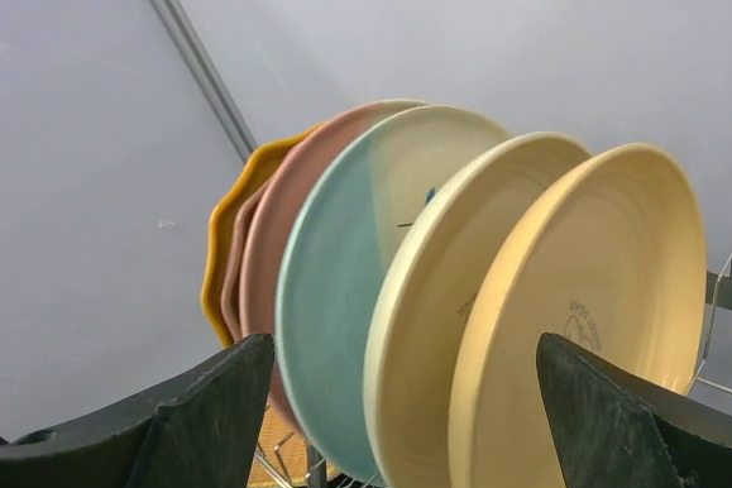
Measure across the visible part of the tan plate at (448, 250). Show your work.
True span ≈ 15.1 cm
Edge pixels: (388, 484), (516, 138)
Span in the image = sqrt((516 - 388)^2 + (484 - 138)^2) = 369 px
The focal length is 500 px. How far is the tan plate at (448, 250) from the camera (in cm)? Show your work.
Distance from the camera = focal length * true span / span in the image = 500 * 15.1 / 369 = 20.5 cm
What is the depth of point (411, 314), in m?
0.19
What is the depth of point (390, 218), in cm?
24.1
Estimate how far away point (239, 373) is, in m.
0.12
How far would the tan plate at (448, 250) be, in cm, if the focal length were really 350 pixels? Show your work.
Distance from the camera = focal length * true span / span in the image = 350 * 15.1 / 369 = 14.3 cm
